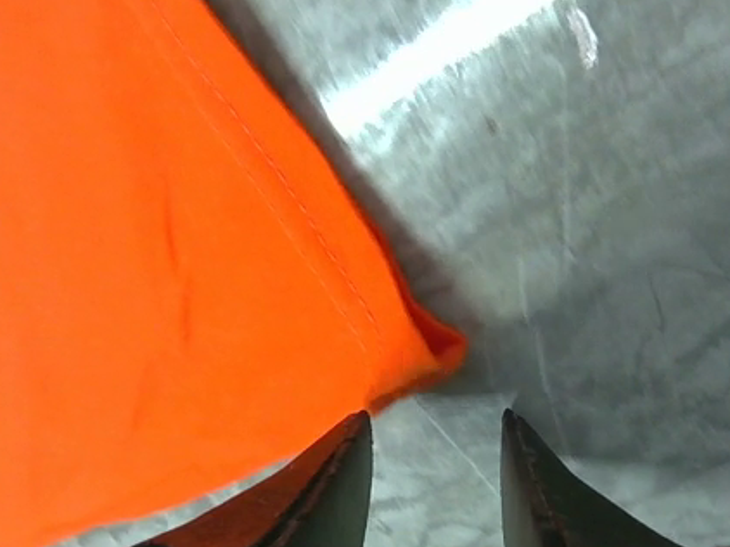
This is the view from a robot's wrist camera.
Q: What about the orange cloth at 146,298, within 18 cm of the jaw tips? Reply YES or NO.
A: YES
